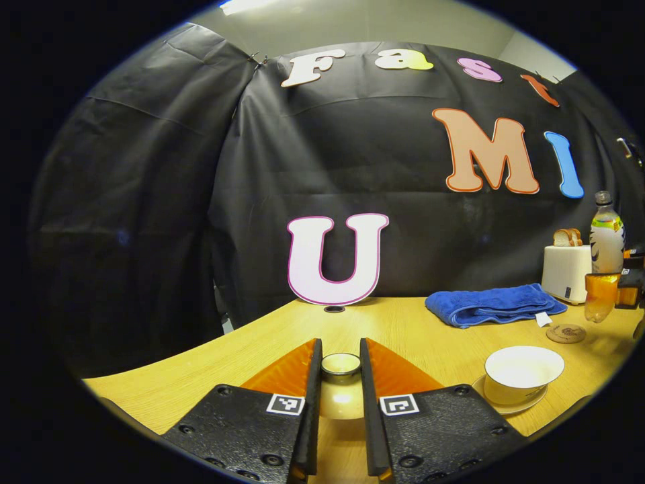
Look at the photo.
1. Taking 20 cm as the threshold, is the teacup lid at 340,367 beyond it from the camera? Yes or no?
no
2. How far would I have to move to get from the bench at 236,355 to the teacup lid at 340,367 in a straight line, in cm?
23 cm
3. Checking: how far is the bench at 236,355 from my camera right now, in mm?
262 mm
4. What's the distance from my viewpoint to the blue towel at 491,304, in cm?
35 cm
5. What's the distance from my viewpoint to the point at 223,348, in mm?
281 mm
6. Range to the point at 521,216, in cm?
48 cm
